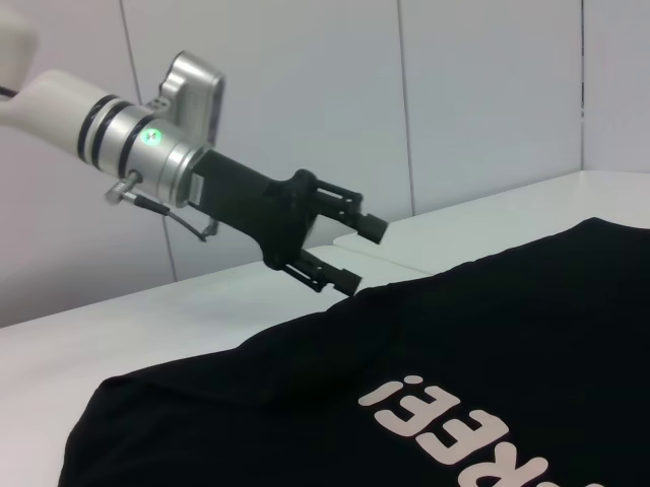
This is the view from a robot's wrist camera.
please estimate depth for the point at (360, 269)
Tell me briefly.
That's 753 mm.
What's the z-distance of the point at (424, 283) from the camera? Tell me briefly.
I'd say 665 mm.
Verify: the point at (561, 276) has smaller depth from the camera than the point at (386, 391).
No.
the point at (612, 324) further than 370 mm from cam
Yes.
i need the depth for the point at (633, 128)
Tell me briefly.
The camera is 1081 mm from the point at (633, 128).
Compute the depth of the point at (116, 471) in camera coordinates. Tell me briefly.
386 mm.
